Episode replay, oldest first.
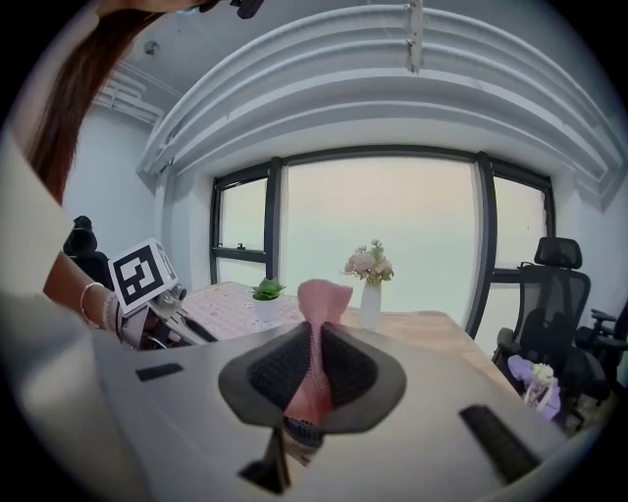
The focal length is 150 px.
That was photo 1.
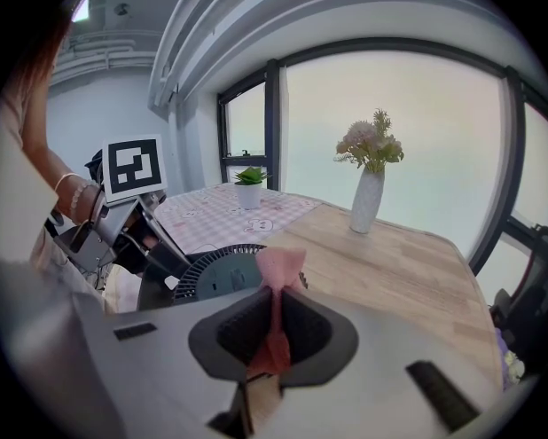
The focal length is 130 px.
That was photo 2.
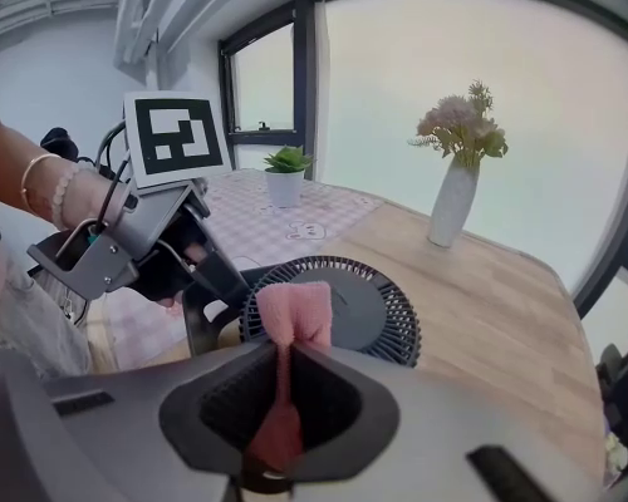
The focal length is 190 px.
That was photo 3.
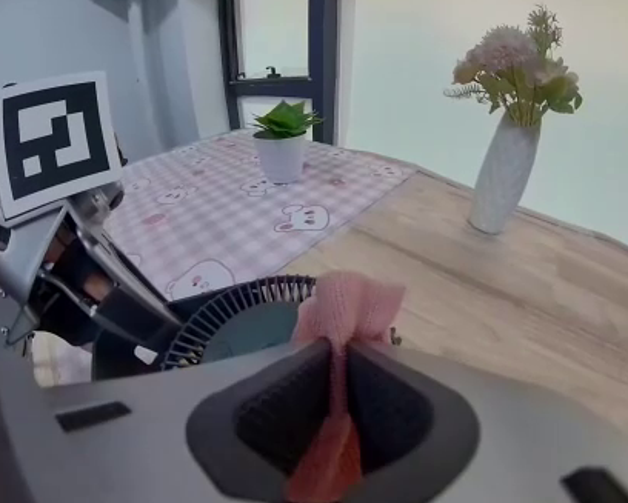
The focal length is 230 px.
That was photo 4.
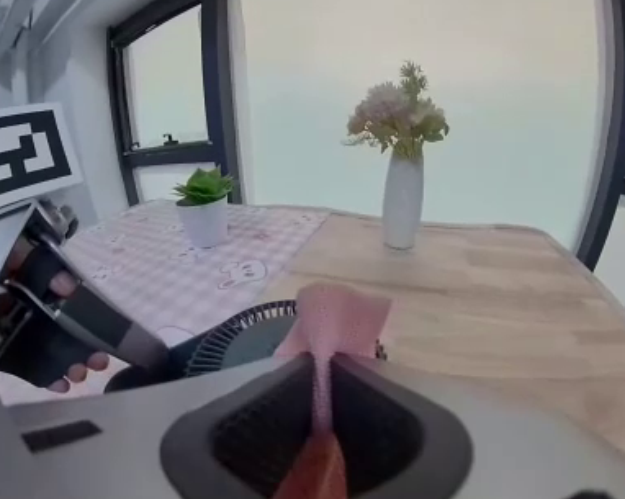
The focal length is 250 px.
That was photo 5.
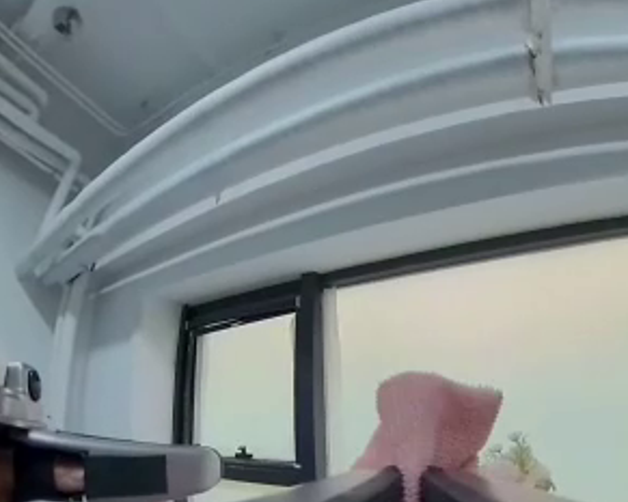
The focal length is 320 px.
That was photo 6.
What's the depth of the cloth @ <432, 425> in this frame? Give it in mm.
93 mm
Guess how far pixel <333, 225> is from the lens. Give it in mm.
1294 mm
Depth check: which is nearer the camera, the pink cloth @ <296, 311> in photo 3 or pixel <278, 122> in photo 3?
the pink cloth @ <296, 311> in photo 3
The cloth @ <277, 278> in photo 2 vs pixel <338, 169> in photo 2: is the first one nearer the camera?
yes
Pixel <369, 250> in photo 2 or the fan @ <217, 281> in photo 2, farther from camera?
pixel <369, 250> in photo 2
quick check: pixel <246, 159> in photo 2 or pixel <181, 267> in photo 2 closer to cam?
pixel <181, 267> in photo 2
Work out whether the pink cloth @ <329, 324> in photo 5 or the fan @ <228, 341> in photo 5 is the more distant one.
the fan
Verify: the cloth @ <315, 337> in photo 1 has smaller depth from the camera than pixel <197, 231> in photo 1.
yes
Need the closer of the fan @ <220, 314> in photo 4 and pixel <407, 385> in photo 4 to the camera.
pixel <407, 385> in photo 4
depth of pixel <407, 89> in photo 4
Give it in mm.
767 mm
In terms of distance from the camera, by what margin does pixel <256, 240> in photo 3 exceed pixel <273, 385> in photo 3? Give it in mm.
276 mm
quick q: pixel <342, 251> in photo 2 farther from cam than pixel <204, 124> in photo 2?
no
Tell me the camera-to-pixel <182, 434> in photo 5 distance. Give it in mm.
50 mm
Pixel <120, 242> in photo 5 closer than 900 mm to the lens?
yes
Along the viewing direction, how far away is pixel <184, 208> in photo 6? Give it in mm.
1483 mm
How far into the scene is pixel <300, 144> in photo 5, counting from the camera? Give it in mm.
1061 mm
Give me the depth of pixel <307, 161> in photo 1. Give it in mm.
1157 mm
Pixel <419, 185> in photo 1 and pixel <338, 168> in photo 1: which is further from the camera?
pixel <338, 168> in photo 1
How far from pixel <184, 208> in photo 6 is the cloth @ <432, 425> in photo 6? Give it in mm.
1537 mm
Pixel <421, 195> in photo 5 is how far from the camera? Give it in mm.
415 mm
